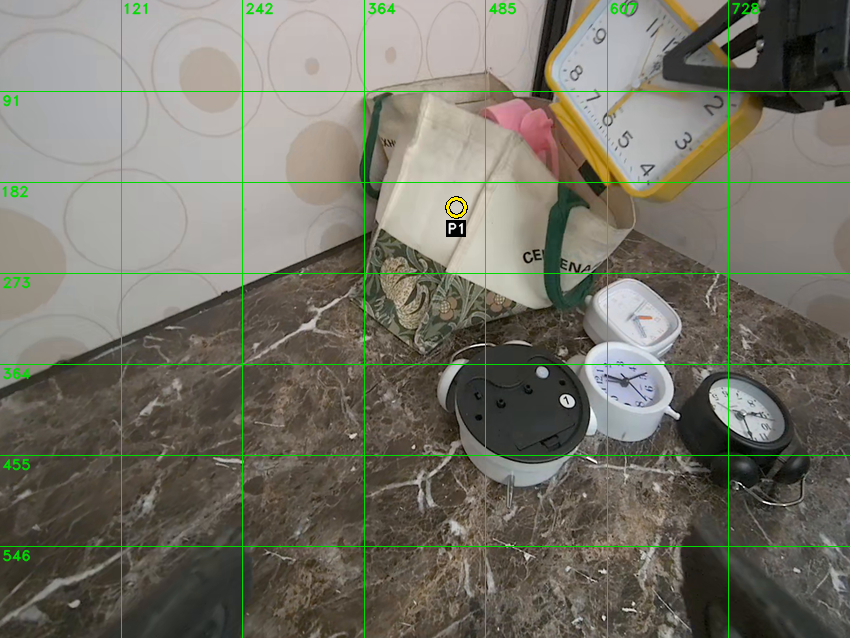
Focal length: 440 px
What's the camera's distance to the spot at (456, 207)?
About 45.3 centimetres.

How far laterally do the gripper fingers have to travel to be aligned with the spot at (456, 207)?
It's 1.0 centimetres to the left.

